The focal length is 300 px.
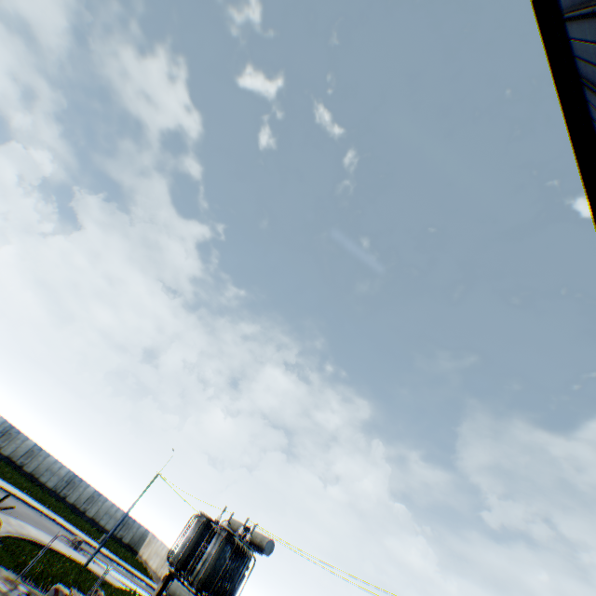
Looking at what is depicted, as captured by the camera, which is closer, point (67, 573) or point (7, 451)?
point (67, 573)

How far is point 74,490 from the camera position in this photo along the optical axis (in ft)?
141

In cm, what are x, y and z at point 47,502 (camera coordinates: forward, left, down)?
(3544, 2973, 2431)

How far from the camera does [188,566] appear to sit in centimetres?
1560

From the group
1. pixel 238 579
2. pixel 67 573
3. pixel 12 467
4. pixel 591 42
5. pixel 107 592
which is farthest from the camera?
pixel 12 467

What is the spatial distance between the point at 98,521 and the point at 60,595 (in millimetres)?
39562

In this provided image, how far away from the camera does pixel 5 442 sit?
39.2 m

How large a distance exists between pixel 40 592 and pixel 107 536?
1185 centimetres

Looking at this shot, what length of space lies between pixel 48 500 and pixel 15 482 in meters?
6.18

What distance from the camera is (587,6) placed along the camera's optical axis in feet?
14.4

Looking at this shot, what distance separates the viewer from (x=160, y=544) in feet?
148

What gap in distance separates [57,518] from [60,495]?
13.0 meters

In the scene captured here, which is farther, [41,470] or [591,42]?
[41,470]

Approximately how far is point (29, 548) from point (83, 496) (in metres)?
32.5

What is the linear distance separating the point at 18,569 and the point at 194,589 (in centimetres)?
1008

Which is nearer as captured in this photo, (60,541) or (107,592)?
(107,592)

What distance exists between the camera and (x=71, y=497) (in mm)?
42656

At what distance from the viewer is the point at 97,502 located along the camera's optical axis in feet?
146

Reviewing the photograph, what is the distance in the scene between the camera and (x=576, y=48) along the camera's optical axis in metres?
6.02

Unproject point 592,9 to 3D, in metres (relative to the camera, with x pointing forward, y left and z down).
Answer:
(4.16, -4.11, -4.02)

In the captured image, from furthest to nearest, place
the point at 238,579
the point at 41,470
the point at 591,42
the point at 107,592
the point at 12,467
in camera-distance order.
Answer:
1. the point at 41,470
2. the point at 12,467
3. the point at 107,592
4. the point at 238,579
5. the point at 591,42

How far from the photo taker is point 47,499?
35656 mm

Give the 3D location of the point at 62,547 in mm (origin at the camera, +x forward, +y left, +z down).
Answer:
(24547, 19369, 20520)
